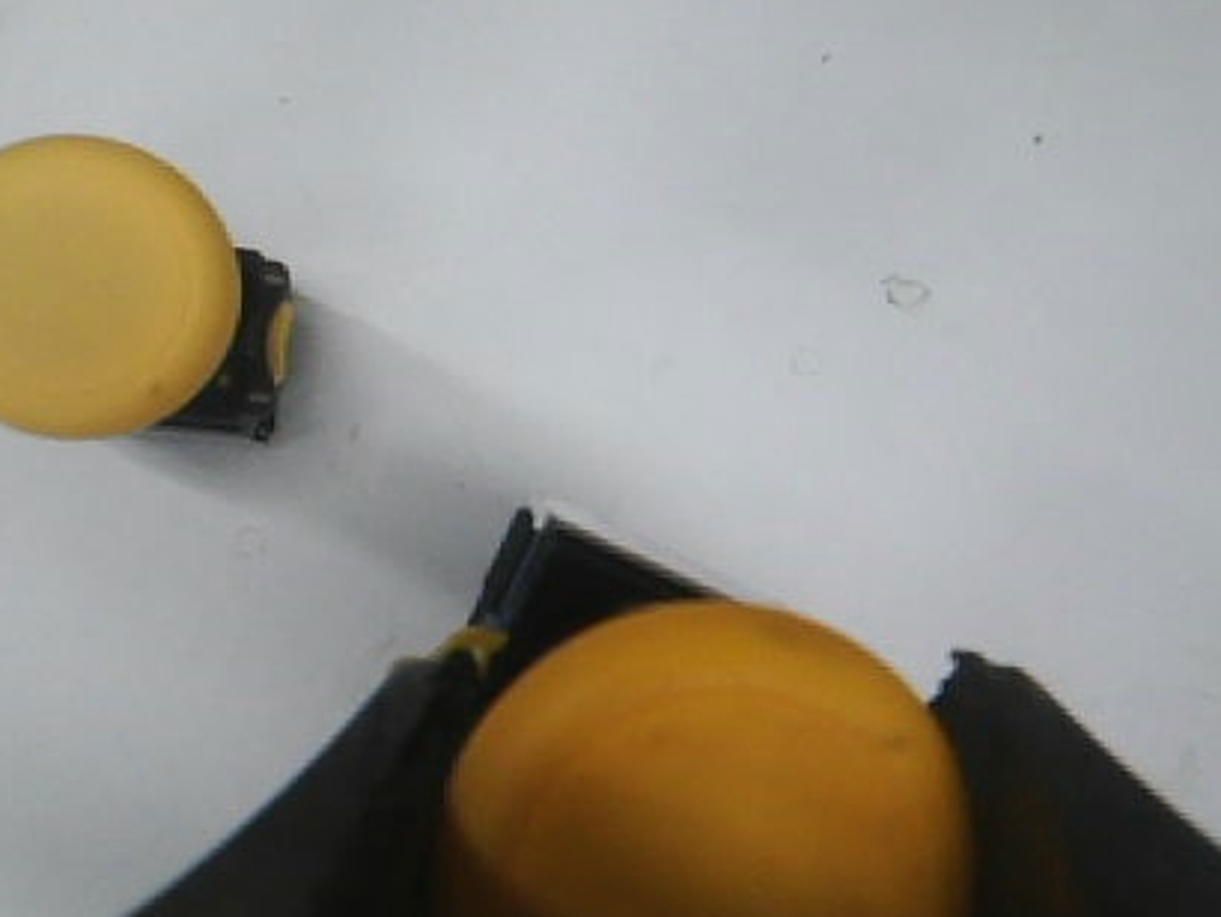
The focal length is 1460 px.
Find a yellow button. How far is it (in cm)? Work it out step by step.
Pixel: (78, 272)
Edge pixels: (75, 138), (75, 436)
Span in pixels = 436 − 138 = 298 px
True span ≈ 3.7 cm
Distance = focal length × true span / span in pixels = 1460 × 3.7 / 298 = 18.1 cm
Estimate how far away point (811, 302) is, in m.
0.273
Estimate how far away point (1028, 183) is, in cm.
28.2
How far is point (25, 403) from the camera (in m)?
0.179
